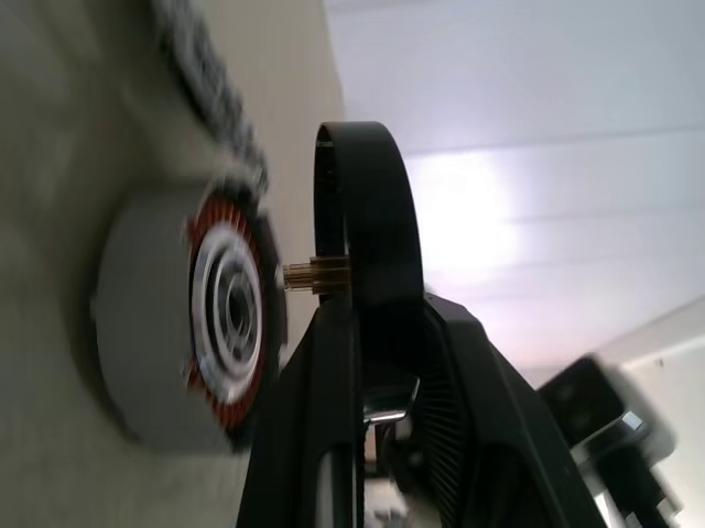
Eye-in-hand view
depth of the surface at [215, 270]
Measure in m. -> Looks like 0.143 m.
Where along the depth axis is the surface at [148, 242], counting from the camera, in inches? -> I'd say 4.7 in.
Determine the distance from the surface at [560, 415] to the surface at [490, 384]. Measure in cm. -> About 16.3 cm apart.
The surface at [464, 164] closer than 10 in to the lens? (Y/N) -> N
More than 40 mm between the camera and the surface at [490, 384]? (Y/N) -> Y
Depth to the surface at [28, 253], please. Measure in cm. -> 9.8 cm or so.
